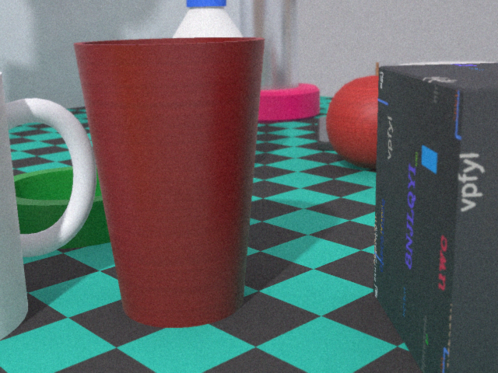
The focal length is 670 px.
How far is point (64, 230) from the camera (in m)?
0.291
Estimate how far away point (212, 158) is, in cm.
24.0
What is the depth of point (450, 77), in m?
0.210
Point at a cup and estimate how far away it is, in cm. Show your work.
Pixel: (175, 169)
Opposite edges: (99, 182), (252, 182)
Size in the image = 252 - 99 = 153 px
Real size ≈ 5.9 cm
Distance = focal length × real size / size in the image = 670 × 5.9 / 153 = 25.8 cm
